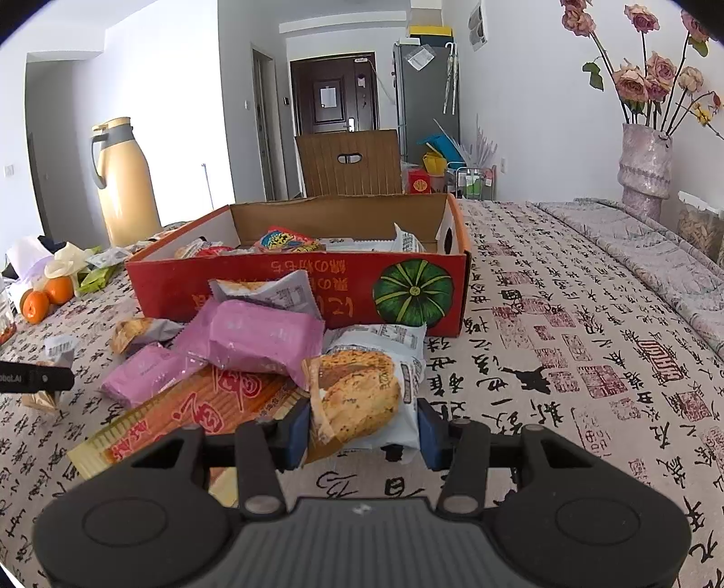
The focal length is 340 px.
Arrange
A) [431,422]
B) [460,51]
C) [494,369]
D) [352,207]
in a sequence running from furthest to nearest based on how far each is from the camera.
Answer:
[460,51]
[352,207]
[494,369]
[431,422]

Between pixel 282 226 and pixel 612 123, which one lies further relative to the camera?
pixel 612 123

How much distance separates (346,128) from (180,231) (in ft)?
15.067

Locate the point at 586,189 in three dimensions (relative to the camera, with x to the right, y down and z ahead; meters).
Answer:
(0.761, -0.467, 0.892)

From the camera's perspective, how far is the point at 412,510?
54 millimetres

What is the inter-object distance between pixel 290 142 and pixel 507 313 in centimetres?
453.7

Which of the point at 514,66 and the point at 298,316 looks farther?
the point at 514,66

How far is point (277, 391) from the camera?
20.8cm

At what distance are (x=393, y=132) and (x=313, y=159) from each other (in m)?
0.329

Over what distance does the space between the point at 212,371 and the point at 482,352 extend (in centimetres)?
19.0

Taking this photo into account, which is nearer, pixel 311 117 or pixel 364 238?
pixel 364 238

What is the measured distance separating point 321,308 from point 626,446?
0.784 ft

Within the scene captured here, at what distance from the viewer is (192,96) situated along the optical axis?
2.058 metres

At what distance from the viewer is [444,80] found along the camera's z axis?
2328mm

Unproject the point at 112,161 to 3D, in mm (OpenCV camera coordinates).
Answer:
(-542, -359, 512)

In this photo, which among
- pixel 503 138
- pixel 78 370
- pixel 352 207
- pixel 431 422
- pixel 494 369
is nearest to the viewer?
pixel 431 422

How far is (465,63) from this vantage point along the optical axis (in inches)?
79.14

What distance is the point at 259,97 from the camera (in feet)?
9.747

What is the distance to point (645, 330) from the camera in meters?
0.240

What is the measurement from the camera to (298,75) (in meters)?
3.670

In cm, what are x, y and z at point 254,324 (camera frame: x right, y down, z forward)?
(-7.2, -0.2, 21.6)

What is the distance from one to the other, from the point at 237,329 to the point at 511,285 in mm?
270

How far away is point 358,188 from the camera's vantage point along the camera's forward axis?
46.85 inches
